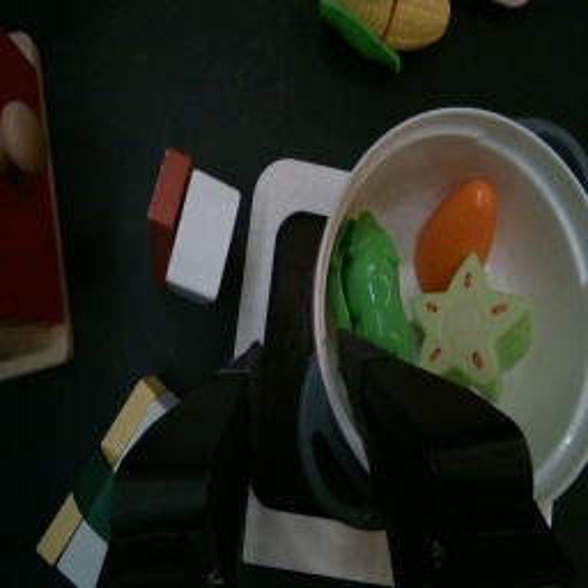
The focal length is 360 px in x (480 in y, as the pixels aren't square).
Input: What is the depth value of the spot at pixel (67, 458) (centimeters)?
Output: The depth is 19.3 centimeters.
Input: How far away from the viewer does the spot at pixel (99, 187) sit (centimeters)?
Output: Approximately 21.1 centimeters.
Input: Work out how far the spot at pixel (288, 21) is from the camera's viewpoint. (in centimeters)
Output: Somewhere near 23.6 centimeters.
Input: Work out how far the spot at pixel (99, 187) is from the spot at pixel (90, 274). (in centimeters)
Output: Around 4.0 centimeters, point to point.
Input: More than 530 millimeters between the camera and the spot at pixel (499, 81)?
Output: no
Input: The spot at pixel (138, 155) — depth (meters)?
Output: 0.215 meters.
